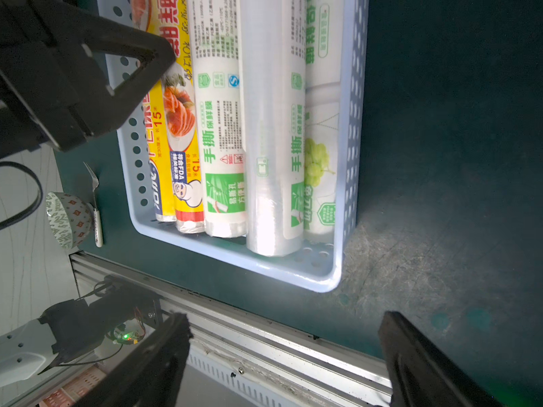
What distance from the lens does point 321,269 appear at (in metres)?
0.166

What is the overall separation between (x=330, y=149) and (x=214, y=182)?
9.4cm

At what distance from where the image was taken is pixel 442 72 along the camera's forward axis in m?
0.167

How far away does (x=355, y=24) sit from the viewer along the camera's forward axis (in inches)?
4.86

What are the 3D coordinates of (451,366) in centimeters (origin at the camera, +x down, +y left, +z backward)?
(4.4, -5.3, -6.6)

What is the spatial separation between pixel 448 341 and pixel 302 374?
0.585 ft

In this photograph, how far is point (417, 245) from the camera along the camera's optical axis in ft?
0.651

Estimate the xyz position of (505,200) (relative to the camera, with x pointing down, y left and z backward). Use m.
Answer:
(-0.002, -0.172, -0.163)

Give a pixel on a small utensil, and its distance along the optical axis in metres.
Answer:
(96,207), 0.501 metres

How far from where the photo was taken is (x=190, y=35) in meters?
0.166

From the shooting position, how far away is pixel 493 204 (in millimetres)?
166

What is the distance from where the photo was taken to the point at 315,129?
172 mm

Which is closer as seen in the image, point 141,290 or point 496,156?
point 496,156

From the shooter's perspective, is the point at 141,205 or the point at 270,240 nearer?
the point at 270,240

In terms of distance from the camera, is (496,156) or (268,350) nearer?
(496,156)

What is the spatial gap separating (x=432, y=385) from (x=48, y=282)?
0.868 m

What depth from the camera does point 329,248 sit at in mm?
185

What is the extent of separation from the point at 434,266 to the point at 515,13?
0.575 feet
